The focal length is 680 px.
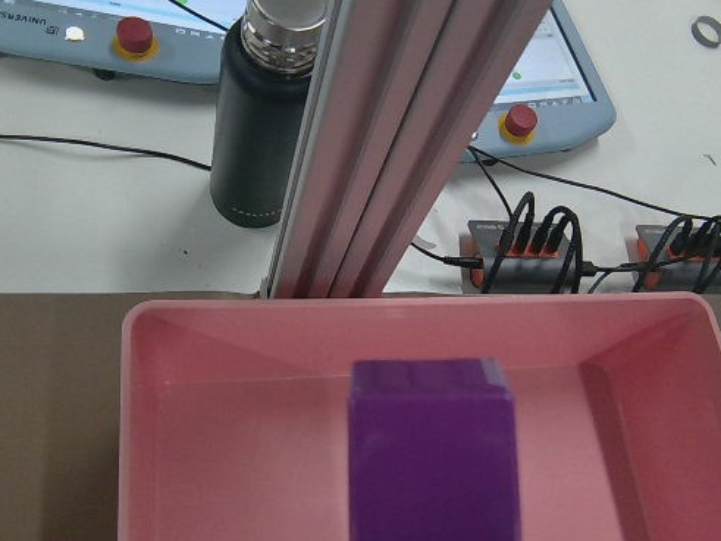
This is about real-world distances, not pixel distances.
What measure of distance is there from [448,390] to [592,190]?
617 mm

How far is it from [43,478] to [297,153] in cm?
22.7

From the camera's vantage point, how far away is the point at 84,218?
0.559 meters

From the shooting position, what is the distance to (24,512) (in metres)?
0.361

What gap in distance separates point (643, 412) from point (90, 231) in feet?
1.431

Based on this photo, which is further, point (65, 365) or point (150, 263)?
point (150, 263)

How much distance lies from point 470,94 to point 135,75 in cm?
47.1

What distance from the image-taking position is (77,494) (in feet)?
1.213

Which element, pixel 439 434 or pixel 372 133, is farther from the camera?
pixel 372 133

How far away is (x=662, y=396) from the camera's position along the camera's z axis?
422mm

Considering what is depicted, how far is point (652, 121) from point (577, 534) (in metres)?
0.507

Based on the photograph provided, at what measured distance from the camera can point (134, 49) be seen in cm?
59.5

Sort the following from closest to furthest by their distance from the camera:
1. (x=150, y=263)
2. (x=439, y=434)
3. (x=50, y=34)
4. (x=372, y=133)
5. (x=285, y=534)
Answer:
(x=439, y=434)
(x=372, y=133)
(x=285, y=534)
(x=150, y=263)
(x=50, y=34)

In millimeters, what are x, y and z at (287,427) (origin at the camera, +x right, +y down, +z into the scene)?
(-44, 94, 408)

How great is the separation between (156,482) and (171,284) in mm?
205

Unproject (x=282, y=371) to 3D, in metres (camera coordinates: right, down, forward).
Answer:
(-0.047, 0.060, 0.410)

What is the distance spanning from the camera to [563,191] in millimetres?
680

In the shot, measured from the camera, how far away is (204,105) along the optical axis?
2.074 ft

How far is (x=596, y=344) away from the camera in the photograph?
44.0 centimetres

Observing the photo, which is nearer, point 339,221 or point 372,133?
point 372,133

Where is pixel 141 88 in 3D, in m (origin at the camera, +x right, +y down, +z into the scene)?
(-0.196, -0.163, 0.625)

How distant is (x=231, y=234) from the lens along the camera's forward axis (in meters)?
0.580

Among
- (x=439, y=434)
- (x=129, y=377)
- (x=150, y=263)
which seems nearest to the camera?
(x=439, y=434)
